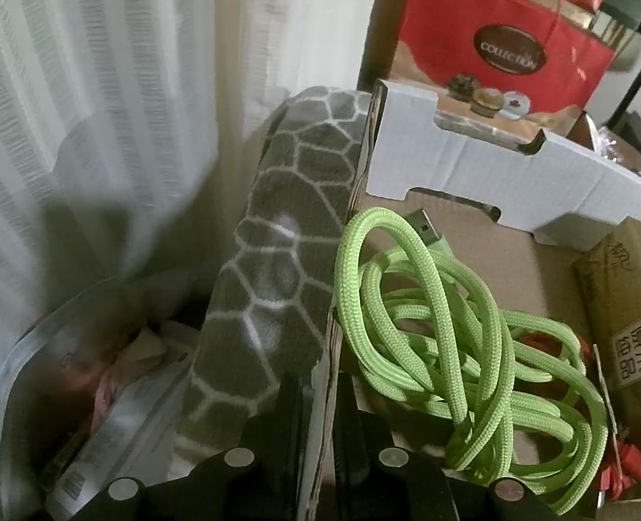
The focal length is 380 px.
[request] Compare the depth of the cardboard box at pixel <465, 172> and the spot at pixel <279, 88>. Which is farther? If something is missing from the image, reply 'can't see it'.
[reply] The spot at pixel <279, 88>.
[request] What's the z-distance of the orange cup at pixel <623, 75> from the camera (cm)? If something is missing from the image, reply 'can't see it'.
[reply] can't see it
